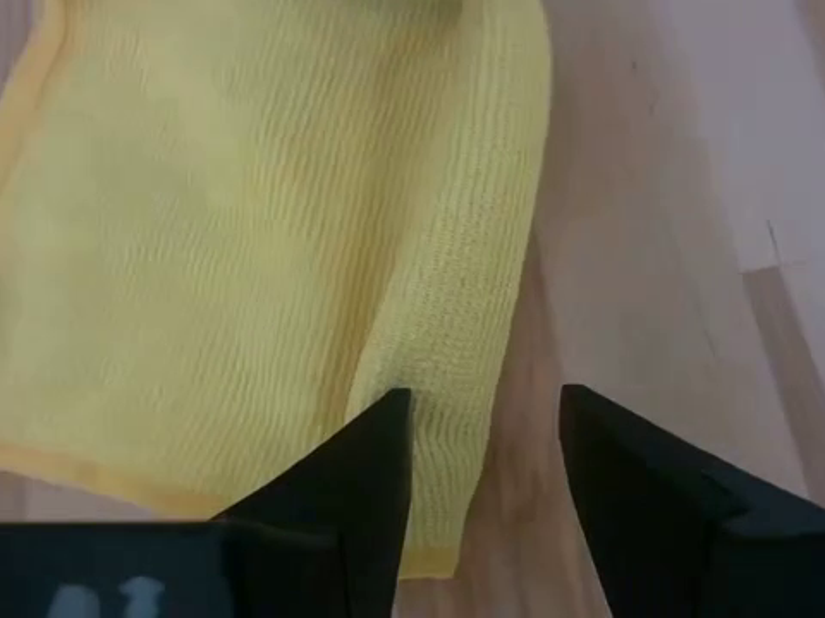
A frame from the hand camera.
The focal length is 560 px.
<question>hand lined up w/ the yellow microfiber towel seen at (x=217, y=258) to within 0.05 metres? Return a boolean.</question>
<answer>false</answer>
<question>Approach-axis distance from fingertips to the yellow microfiber towel seen at (x=217, y=258), please.</question>
<answer>Measured along the approach axis, the fingertips are short of the yellow microfiber towel seen at (x=217, y=258) by 0.035 metres.</answer>
